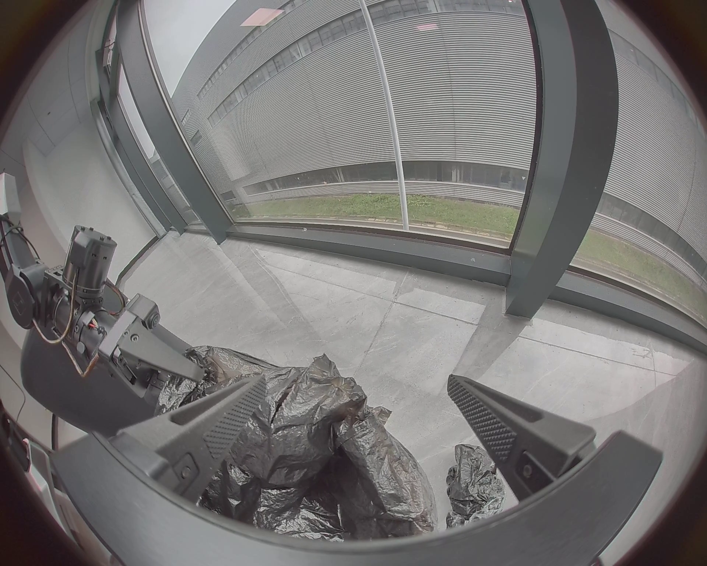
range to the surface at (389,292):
48.5 centimetres
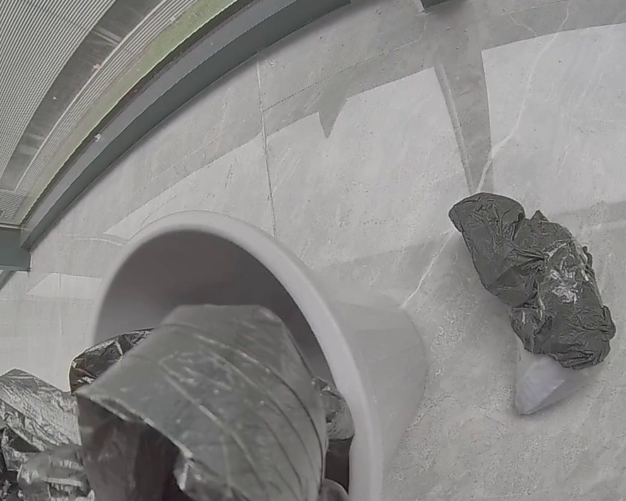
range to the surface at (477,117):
33.0 centimetres
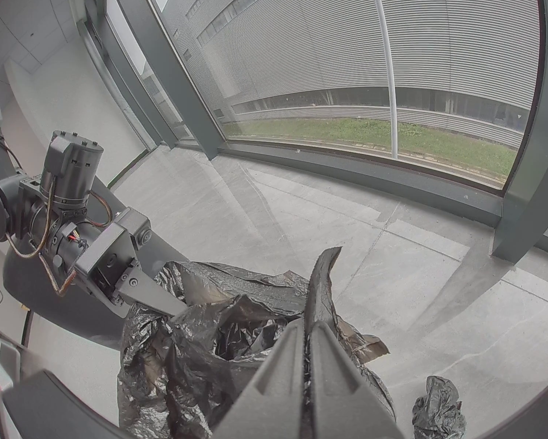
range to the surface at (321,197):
57.6 centimetres
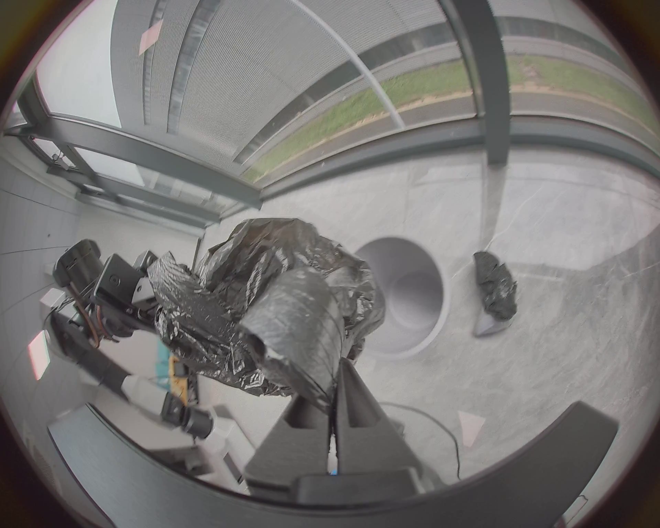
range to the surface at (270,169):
100.0 centimetres
